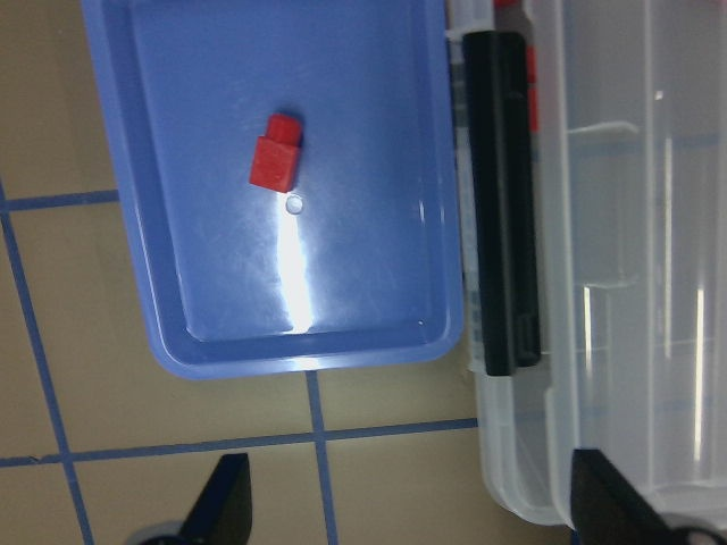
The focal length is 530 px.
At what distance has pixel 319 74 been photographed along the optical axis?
0.423m

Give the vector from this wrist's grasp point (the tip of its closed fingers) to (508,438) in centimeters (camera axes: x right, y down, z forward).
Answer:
(7.3, 4.1, 15.7)

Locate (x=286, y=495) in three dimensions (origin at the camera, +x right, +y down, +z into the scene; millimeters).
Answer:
(-77, 214, 510)

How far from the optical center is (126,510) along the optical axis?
0.511 meters

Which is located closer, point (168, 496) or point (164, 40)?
point (164, 40)

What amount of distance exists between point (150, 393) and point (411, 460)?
252 mm

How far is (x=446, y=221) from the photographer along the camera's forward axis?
42.3cm

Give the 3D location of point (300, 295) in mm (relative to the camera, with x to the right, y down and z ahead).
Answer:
(-58, 19, 464)

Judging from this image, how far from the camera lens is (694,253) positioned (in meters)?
0.462

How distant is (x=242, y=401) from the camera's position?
48.6 cm

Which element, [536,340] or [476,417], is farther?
[476,417]

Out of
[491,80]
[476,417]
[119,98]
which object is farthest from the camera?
[476,417]

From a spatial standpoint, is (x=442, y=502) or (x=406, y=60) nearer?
(x=406, y=60)

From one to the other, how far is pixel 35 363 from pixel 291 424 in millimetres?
237

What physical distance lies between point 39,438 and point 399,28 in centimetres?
48.8

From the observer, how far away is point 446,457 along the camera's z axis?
0.503 metres

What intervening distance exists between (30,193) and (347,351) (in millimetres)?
297

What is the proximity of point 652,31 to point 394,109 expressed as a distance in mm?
214

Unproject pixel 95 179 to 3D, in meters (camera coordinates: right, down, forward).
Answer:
(-0.225, -0.079, 0.438)

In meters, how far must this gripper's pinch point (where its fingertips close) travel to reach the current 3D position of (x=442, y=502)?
0.395

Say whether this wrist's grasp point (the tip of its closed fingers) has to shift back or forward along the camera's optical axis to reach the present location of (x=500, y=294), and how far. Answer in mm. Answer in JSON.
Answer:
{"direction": "forward", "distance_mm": 124}

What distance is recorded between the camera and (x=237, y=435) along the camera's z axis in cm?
49.4

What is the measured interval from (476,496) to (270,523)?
0.666ft

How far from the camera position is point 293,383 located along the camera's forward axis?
1.584 feet

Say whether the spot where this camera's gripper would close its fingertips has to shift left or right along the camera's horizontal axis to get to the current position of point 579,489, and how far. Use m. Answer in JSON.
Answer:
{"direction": "right", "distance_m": 0.044}

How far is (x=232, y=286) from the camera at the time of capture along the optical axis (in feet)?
1.512

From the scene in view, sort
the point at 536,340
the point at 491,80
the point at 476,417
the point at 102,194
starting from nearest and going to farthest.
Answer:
the point at 491,80 → the point at 536,340 → the point at 102,194 → the point at 476,417
